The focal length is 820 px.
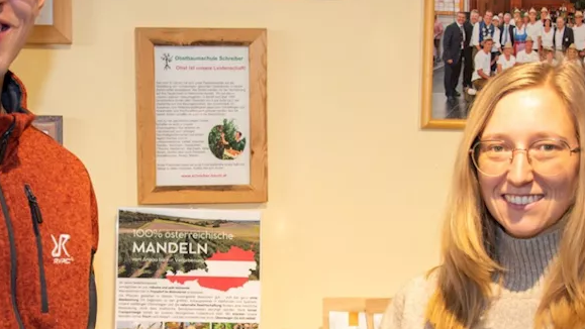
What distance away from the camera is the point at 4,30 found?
1125mm

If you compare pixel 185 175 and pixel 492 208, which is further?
pixel 185 175

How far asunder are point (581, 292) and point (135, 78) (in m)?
1.27

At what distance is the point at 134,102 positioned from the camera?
2165 mm

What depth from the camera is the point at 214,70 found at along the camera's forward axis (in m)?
2.19

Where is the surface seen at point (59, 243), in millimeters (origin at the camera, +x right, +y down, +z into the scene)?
(-355, 120, 1217)

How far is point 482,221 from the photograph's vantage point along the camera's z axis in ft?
4.92

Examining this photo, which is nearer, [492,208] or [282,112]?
[492,208]

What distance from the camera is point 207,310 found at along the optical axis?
2.19 meters

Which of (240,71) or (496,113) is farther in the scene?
(240,71)

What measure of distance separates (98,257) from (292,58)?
751 mm

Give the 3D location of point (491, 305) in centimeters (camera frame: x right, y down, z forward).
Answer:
(34, 24, 143)

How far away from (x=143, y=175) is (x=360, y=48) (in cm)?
68

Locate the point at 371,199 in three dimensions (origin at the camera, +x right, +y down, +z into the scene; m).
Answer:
(0.22, 0.10, 2.31)

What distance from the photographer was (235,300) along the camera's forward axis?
221 cm

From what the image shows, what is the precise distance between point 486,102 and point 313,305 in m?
1.01

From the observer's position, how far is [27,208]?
118cm

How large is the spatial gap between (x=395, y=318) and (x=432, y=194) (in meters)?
0.86

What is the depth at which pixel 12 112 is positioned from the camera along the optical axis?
1286 mm

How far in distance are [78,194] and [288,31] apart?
1.05m

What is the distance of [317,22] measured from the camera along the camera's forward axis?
225cm
